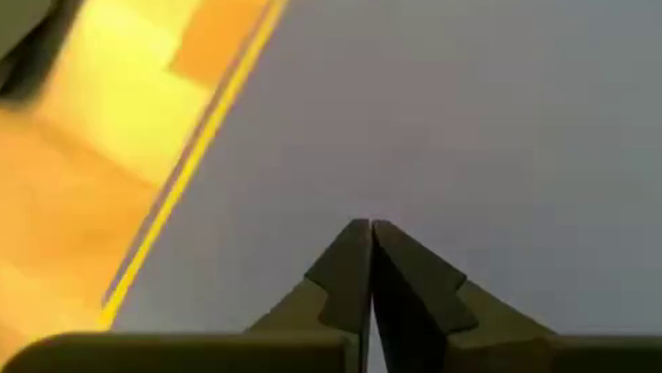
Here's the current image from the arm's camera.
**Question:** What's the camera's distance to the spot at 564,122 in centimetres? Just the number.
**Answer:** 12.2

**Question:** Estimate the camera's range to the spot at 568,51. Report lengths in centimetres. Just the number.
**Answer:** 12.2

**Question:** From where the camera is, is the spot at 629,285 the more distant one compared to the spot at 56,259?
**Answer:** no

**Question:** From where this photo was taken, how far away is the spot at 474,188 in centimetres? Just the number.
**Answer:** 12.6

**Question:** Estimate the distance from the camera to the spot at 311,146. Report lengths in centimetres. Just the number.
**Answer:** 13.3

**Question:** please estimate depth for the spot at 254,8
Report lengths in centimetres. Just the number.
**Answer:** 13.9

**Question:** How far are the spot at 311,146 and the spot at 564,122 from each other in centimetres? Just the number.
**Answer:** 7.2

